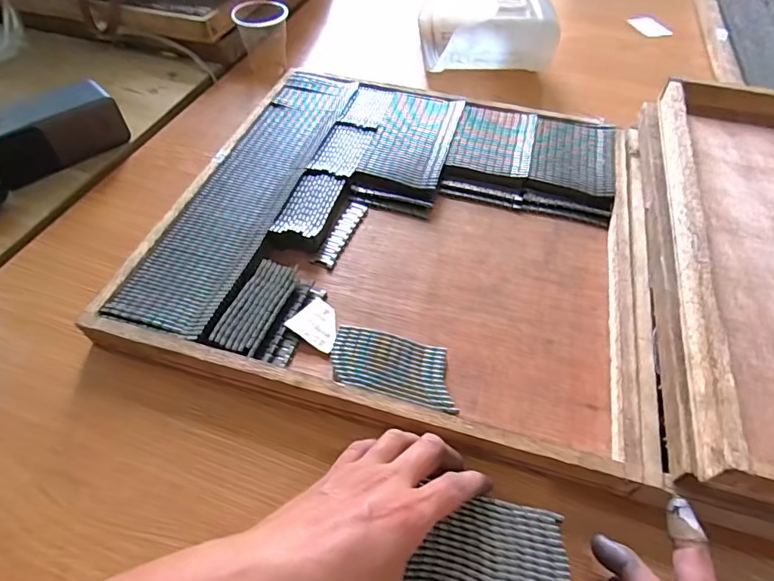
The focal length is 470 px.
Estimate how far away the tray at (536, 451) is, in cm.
42.9
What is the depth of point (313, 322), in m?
0.37
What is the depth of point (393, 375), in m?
0.33
